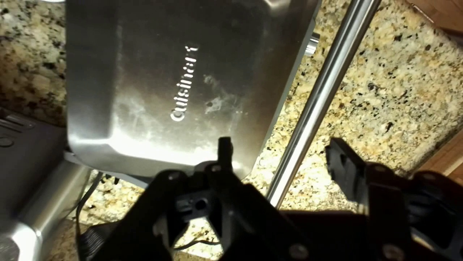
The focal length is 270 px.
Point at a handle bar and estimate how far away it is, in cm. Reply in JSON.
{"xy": [322, 90], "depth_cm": 24.3}
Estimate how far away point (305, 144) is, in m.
0.267
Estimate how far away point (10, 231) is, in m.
0.270
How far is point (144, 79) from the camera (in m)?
0.248
